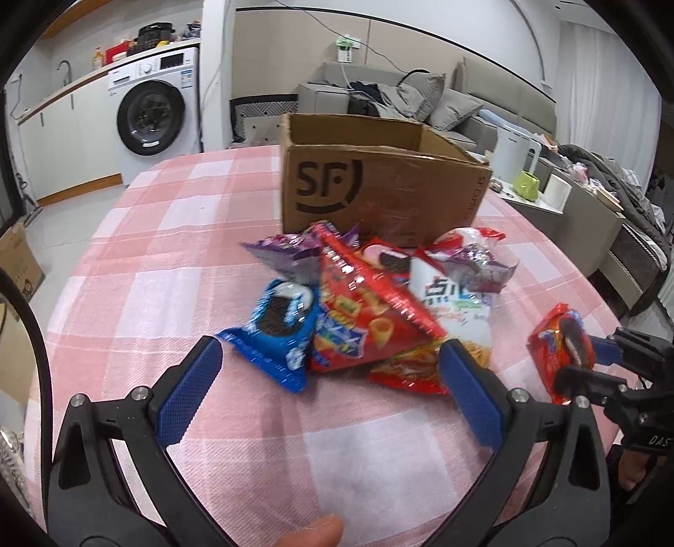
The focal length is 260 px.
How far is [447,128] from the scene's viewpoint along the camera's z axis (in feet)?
5.232

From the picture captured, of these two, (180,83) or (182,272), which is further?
(180,83)

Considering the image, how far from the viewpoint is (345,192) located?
0.216 metres

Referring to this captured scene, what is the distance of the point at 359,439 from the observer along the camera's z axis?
126 millimetres

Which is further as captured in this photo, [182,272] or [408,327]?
[182,272]

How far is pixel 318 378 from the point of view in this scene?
0.515ft

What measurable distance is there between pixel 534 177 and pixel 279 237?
3.428ft

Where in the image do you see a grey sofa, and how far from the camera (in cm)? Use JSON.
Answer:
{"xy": [479, 131], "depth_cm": 153.0}

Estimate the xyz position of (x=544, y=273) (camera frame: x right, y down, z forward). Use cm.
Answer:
(28.5, 1.4, 25.7)

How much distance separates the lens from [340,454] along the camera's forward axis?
0.388 feet

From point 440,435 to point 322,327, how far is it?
10.5 centimetres

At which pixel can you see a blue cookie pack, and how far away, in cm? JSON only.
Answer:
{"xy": [280, 333], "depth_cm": 15.4}

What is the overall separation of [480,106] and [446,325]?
2.151 meters

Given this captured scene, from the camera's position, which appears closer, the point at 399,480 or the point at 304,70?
the point at 399,480

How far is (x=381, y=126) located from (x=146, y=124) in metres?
1.712

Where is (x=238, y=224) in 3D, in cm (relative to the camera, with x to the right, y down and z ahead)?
(-10.6, -4.5, 28.5)

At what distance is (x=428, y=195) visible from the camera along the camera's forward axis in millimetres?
222

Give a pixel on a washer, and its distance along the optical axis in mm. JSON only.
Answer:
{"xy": [152, 118], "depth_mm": 1187}

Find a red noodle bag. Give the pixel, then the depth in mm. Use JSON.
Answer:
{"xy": [411, 366], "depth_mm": 139}

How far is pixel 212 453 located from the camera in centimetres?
10.8

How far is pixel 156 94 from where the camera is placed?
1044 millimetres

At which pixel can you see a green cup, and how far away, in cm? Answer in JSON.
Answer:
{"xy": [527, 185], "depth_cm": 72.8}
